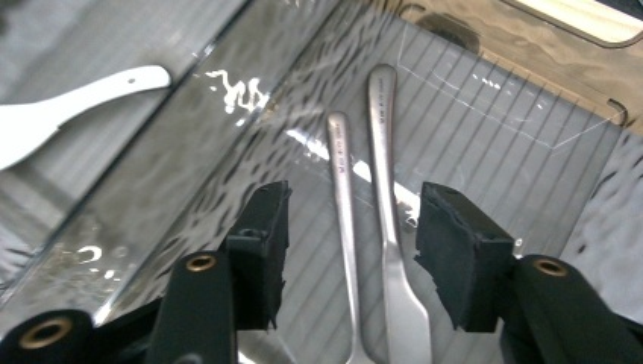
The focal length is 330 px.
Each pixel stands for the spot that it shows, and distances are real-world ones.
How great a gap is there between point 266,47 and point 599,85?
182 mm

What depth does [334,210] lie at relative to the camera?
0.604 ft

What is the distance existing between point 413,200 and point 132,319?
0.488 feet

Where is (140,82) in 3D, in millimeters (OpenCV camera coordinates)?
(-108, -59, 196)

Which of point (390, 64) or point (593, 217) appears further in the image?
point (390, 64)

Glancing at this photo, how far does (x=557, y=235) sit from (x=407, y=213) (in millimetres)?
79

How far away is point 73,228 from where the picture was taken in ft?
0.374

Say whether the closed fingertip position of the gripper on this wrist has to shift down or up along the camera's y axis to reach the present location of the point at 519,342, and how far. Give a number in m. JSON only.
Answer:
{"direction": "down", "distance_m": 0.024}

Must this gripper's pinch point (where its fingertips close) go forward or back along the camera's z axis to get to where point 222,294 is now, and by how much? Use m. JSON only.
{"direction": "back", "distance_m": 0.053}

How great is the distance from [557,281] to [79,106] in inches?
9.33

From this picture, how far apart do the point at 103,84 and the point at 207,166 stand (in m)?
0.092

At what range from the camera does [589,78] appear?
0.181 metres

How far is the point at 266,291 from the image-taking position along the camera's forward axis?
7.3 cm

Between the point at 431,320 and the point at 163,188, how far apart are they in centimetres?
14.6

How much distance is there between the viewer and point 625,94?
177 millimetres

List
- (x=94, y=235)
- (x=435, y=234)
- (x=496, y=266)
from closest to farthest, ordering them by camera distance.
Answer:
(x=496, y=266) < (x=435, y=234) < (x=94, y=235)

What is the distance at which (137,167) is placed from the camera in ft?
0.415

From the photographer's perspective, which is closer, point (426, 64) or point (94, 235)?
point (94, 235)

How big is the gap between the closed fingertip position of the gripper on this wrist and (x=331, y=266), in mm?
76

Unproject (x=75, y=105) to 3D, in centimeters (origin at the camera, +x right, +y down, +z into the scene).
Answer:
(-14.5, -4.5, 19.3)

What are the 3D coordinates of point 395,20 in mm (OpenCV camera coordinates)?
(47, -103, 209)

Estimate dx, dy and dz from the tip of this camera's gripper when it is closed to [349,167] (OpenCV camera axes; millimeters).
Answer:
(7, -15, 74)

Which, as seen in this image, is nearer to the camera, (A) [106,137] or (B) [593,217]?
(B) [593,217]

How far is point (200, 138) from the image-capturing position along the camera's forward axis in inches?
6.00

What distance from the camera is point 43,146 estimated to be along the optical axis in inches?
7.94

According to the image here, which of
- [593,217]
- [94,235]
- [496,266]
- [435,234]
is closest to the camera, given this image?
[496,266]

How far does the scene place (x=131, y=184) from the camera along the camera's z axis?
128mm
